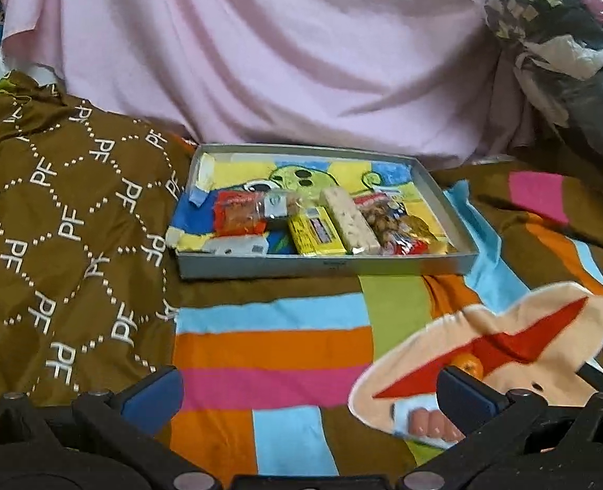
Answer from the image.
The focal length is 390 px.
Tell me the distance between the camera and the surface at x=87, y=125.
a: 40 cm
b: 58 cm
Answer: a
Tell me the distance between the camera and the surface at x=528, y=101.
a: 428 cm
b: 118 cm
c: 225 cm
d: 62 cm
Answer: d
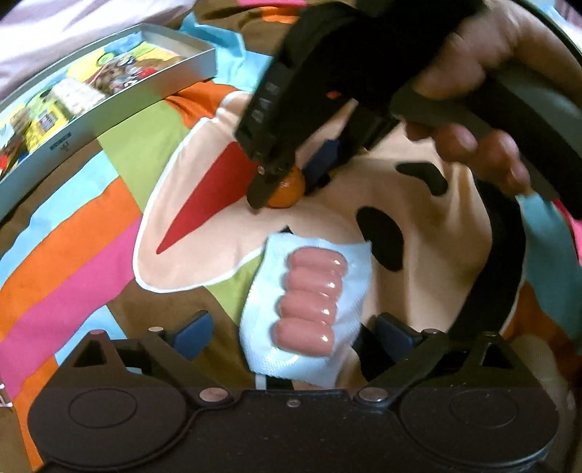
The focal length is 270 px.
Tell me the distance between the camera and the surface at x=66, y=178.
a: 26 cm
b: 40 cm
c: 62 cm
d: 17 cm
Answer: d
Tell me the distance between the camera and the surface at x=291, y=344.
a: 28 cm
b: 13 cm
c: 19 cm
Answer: b
